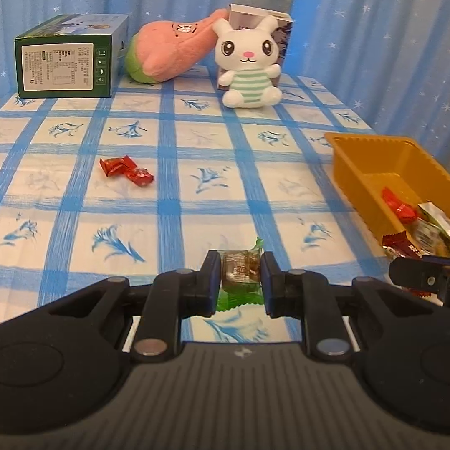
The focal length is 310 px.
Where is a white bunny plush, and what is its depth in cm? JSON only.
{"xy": [251, 62], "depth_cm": 57.2}
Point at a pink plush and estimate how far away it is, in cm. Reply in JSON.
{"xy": [171, 48], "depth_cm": 59.4}
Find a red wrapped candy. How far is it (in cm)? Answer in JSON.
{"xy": [123, 166], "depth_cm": 40.0}
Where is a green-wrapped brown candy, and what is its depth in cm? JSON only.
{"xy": [240, 271], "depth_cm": 13.4}
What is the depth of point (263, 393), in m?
0.05
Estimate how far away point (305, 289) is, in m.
0.09
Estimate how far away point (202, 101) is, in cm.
62.2
